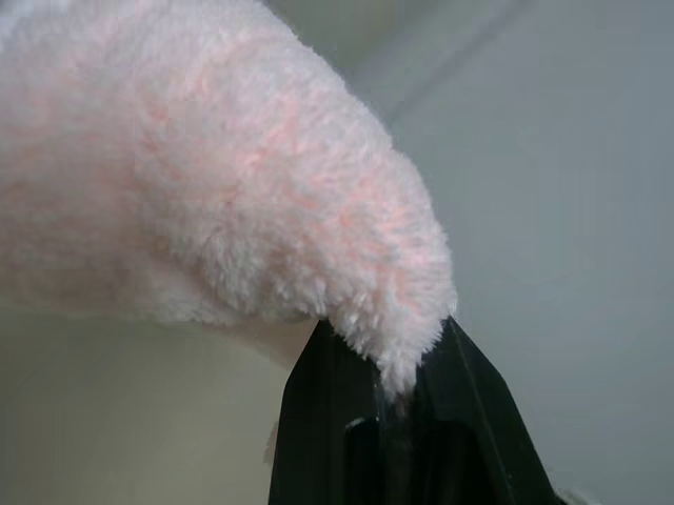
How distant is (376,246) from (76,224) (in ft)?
0.168

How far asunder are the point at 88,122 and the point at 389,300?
0.058 meters

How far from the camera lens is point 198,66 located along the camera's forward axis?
0.223ft

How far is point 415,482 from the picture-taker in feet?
0.218

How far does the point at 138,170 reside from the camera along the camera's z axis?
0.219ft

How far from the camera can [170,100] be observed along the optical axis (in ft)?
0.216

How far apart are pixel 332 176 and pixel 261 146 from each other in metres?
0.012

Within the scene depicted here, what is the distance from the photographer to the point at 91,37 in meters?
0.075

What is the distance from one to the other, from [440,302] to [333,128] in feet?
0.110

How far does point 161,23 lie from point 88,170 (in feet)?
0.096

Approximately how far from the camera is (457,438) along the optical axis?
60 millimetres

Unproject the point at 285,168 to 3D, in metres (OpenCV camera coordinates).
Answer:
(-0.008, -0.013, 0.064)

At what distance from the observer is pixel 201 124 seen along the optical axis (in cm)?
6.4

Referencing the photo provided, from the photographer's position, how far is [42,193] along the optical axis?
70 millimetres

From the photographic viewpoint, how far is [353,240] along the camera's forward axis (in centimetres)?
6.5

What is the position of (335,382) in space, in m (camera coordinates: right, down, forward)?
(0.000, 0.019, 0.062)

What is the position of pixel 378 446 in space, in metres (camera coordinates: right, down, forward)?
(0.006, 0.029, 0.062)
